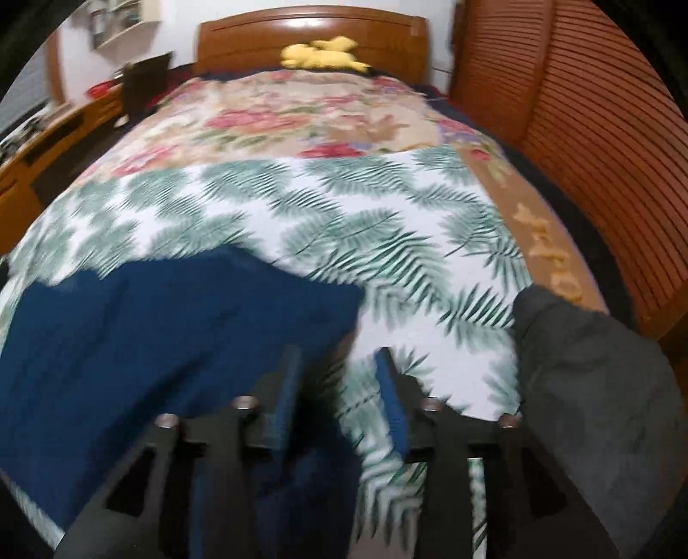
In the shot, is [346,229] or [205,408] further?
[346,229]

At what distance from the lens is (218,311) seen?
0.22 meters

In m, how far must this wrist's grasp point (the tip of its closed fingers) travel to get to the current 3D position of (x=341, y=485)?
0.11

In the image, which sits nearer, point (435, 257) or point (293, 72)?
point (435, 257)

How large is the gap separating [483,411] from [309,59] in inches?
61.15

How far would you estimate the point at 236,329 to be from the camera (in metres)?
0.21

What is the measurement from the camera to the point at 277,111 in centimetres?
72.6

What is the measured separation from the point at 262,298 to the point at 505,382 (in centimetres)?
23.3

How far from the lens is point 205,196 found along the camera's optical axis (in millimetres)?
380

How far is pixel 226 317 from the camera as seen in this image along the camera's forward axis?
0.22 metres

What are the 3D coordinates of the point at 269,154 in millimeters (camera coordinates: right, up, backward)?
(-135, 265, -480)

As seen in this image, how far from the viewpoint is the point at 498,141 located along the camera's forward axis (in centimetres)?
51.0

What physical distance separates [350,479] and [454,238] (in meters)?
0.28

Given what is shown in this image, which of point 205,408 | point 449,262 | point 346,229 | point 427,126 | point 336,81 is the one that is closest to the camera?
point 205,408

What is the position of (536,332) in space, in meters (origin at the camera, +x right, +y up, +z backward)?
(0.157, -0.037, -0.163)

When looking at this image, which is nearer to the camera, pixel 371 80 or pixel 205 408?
pixel 205 408

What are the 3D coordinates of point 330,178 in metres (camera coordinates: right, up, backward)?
(-0.009, 0.175, -0.410)

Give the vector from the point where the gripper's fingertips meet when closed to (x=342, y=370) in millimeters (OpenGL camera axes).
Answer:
(4, -35, -88)

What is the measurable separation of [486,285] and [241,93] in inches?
49.58

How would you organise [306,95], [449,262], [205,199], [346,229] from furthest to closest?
[306,95]
[205,199]
[346,229]
[449,262]

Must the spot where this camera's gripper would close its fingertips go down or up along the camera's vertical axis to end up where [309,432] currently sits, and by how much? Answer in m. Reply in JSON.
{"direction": "down", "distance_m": 0.074}

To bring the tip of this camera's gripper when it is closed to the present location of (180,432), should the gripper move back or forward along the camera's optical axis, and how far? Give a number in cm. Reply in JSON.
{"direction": "back", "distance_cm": 7.2}

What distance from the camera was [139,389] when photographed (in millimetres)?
166

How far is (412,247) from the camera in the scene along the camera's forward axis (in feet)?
0.99

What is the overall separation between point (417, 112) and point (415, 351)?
663 mm

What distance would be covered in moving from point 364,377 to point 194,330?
154 mm

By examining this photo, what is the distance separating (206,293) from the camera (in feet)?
0.78
